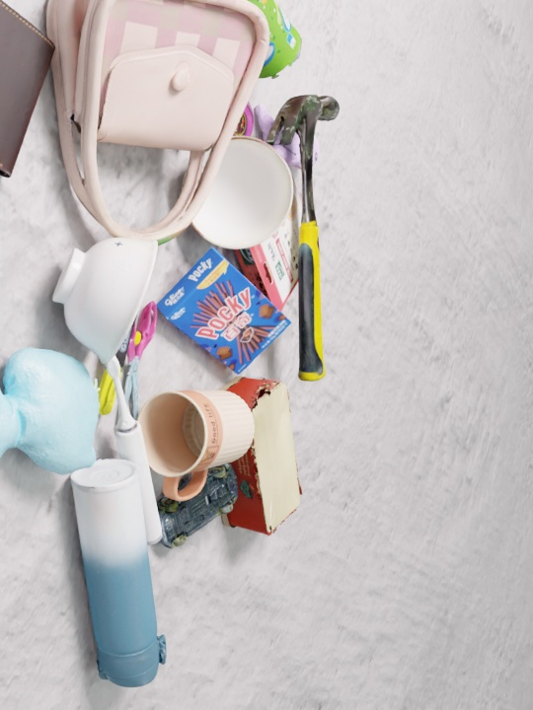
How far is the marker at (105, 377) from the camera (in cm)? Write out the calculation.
Edges: (135, 318), (101, 416)
Real size across the line of sight ≈ 9.7 cm
Size in pixels = √((135 − 101)² + (416 − 318)²) = 104 px
Focal length ≈ 910 px
Distance from the camera = focal length × real size ÷ size in pixels = 910 × 9.7 ÷ 104 = 84.9 cm
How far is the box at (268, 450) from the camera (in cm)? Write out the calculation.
Edges: (263, 378), (263, 534)
Real size across the line of sight ≈ 17.8 cm
Size in pixels = 534 − 378 = 156 px
Distance from the camera = focal length × real size ÷ size in pixels = 910 × 17.8 ÷ 156 = 103.8 cm
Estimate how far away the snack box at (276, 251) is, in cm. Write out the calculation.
Edges: (293, 181), (293, 291)
Real size across the line of sight ≈ 12.6 cm
Size in pixels = 291 − 181 = 110 px
Distance from the camera = focal length × real size ÷ size in pixels = 910 × 12.6 ÷ 110 = 104.2 cm
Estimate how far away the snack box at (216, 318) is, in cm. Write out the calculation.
Edges: (182, 276), (261, 353)
Real size across the line of sight ≈ 11.7 cm
Size in pixels = √((261 − 182)² + (353 − 276)²) = 110 px
Distance from the camera = focal length × real size ÷ size in pixels = 910 × 11.7 ÷ 110 = 96.8 cm
